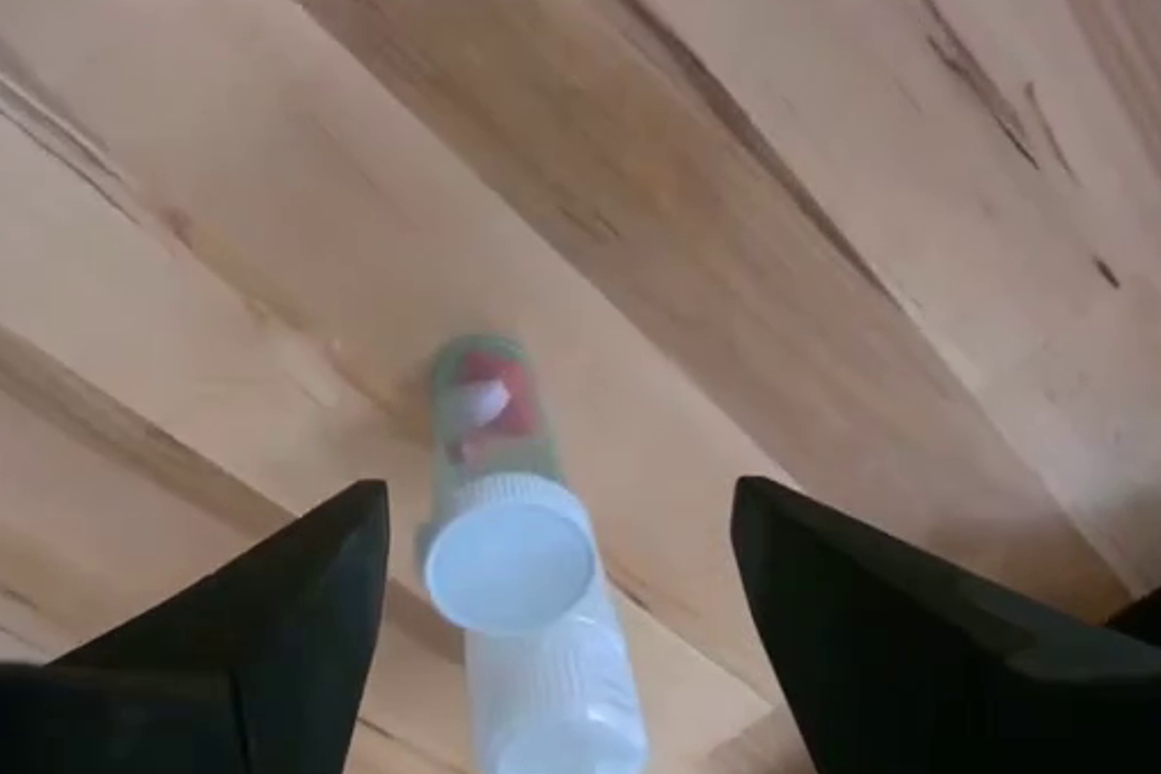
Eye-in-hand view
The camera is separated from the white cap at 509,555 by 10.6 centimeters.
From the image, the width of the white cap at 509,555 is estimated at 2.5 centimeters.
